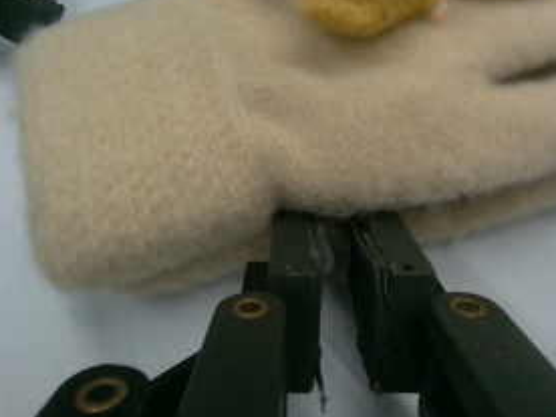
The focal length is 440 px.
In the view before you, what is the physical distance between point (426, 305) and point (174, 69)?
0.231 ft

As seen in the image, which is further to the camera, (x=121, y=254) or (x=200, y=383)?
(x=121, y=254)

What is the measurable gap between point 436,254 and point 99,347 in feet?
0.29

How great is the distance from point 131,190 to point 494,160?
7.1 cm

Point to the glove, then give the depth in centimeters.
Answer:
(270,123), 8.9 centimeters

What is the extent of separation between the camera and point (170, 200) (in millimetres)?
84

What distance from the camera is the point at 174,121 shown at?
0.09 m

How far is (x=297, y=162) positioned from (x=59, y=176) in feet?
0.15

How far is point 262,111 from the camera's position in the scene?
0.295ft

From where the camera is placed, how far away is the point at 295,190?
3.44 inches

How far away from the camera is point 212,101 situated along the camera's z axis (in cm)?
9.1

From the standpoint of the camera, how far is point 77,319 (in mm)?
122

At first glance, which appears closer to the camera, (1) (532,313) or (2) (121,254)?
(2) (121,254)

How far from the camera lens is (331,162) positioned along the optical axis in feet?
0.28

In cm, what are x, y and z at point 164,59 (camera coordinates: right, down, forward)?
(-2.5, -3.3, 9.8)

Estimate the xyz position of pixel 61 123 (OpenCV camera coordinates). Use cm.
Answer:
(-4.5, -1.8, 9.3)

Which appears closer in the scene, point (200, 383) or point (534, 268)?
point (200, 383)

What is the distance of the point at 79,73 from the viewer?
0.325 feet
